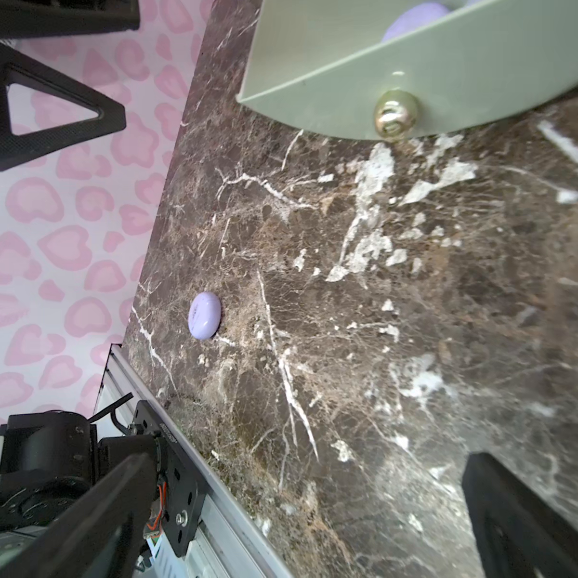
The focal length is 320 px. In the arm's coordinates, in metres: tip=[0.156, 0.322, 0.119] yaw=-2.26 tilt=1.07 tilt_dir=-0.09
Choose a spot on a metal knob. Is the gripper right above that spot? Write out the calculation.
Metal knob: pixel (395, 107)
Spot straight below the gripper: (458, 451)
Gap right in the image: about 0.020 m, after correcting for the viewing angle (in raw pixels, the point is left of the landing spot)
Gap up in the image: about 0.151 m
Image right, in the arm's axes = (cos(yaw), sin(yaw)) = (cos(-2.26), sin(-2.26)) = (-0.636, -0.772)
Image up, in the arm's axes = (-sin(yaw), cos(yaw)) = (0.772, -0.636)
Move = gap right * image right + gap up * image up = 0.020 * (-0.636, -0.772) + 0.151 * (0.772, -0.636) = (0.104, -0.111) m
Goal = tip + move = (0.156, 0.322) + (0.104, -0.111) = (0.260, 0.211) m
Length of the move = sqrt(0.104^2 + (-0.111)^2) = 0.152 m
Lined up (within 0.02 m)? 0.152 >= 0.02, so no
